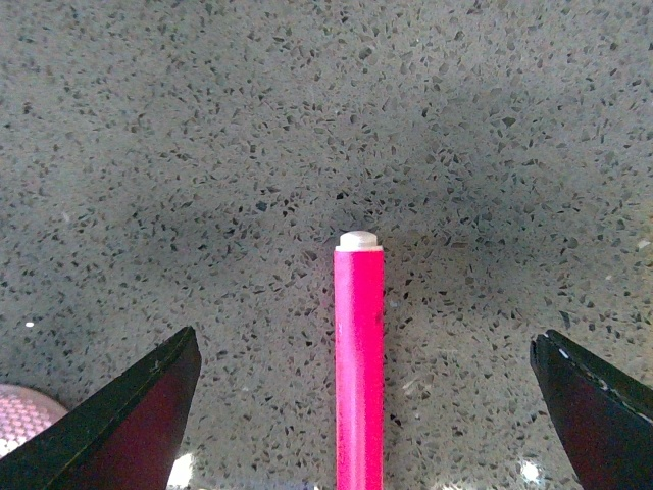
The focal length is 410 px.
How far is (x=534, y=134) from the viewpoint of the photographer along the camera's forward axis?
13.0 centimetres

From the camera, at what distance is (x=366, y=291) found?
122mm

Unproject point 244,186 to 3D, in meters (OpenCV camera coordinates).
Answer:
(-0.028, -0.022, 0.139)

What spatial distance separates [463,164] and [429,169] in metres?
0.011

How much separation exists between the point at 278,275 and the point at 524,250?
3.25 inches

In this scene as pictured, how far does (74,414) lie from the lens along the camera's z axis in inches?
2.69

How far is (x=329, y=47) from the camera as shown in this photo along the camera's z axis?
5.30 inches

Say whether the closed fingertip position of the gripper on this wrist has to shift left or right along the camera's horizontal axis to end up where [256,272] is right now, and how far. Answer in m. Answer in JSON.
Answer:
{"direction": "left", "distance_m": 0.032}

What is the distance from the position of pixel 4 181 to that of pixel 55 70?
44 millimetres

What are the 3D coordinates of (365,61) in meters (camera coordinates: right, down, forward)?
(0.013, -0.062, 0.134)

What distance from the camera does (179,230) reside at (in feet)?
0.459

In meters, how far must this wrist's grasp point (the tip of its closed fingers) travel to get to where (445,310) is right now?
0.048

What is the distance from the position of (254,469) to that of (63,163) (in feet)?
0.416

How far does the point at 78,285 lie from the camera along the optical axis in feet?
0.472

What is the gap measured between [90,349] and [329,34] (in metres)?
0.138

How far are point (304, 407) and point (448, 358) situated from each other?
0.169 feet

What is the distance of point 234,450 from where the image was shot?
5.58 inches

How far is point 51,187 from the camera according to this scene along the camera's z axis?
0.143 metres

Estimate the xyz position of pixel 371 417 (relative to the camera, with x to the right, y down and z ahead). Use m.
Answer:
(0.014, 0.052, 0.126)

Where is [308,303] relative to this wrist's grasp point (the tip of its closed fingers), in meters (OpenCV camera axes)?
(-0.014, -0.004, 0.038)

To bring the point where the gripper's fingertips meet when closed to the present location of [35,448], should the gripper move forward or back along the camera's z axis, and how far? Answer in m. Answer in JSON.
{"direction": "back", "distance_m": 0.039}

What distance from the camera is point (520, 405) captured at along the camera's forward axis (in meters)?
0.133
